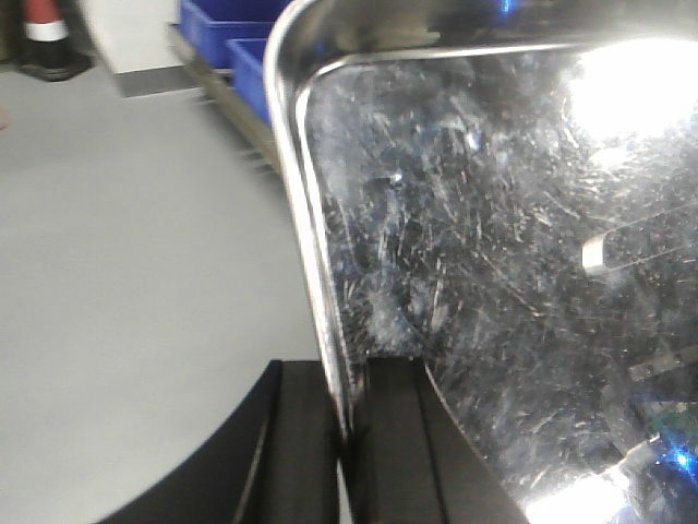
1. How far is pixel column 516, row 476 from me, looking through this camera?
Measured from the camera, pixel column 516, row 476 is 16.3 centimeters away.
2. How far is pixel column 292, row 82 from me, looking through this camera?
Measured from the camera, pixel column 292, row 82 is 15.9 centimeters away.
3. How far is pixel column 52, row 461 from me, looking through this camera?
Measured from the camera, pixel column 52, row 461 is 105.4 centimeters away.
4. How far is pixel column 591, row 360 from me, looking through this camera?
Measured from the camera, pixel column 591, row 360 is 17.2 centimeters away.
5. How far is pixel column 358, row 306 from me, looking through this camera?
Measured from the camera, pixel column 358, row 306 is 15.0 centimeters away.
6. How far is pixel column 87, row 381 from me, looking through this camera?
Measured from the camera, pixel column 87, row 381 is 114.3 centimeters away.
